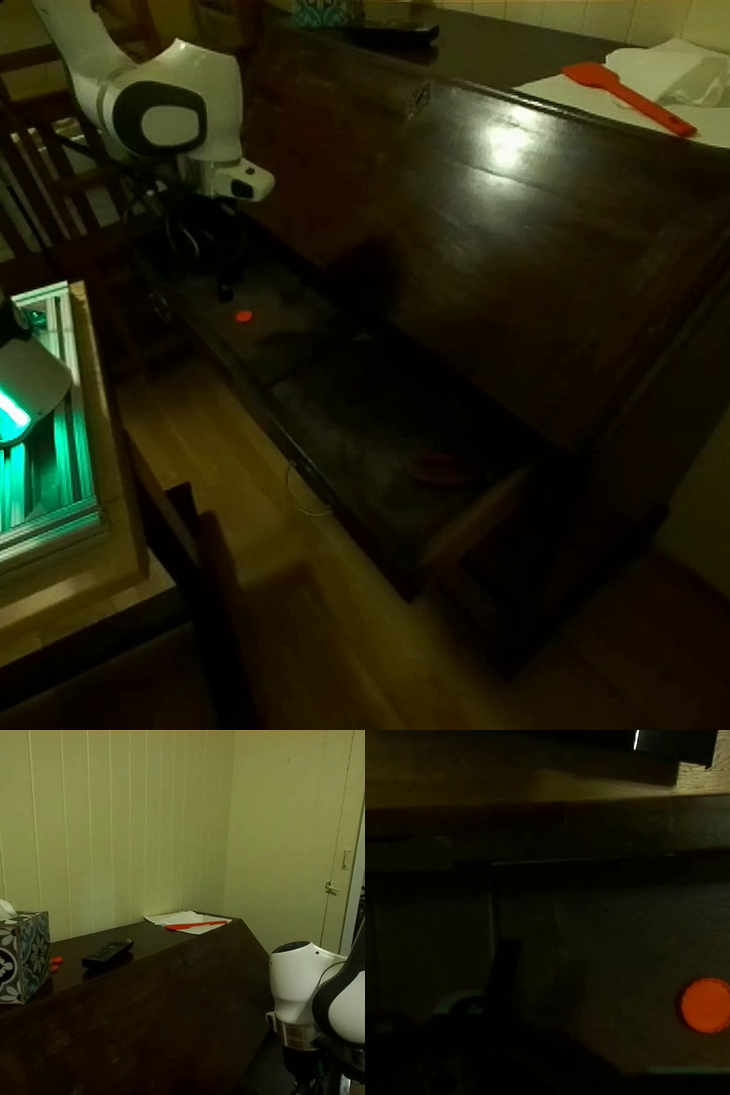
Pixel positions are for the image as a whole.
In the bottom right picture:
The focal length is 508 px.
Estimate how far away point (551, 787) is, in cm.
92.9
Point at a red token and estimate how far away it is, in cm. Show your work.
Position in the image: (709, 1004)
Endpoints: (706, 977), (706, 1033)
Size in pixels = 1033 - 977 = 56 px
Physical size ≈ 3.3 cm
Distance from the camera = focal length · physical size / size in pixels = 508 · 3.3 / 56 = 29.9 cm
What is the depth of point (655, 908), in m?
0.296
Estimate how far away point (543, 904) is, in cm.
29.5
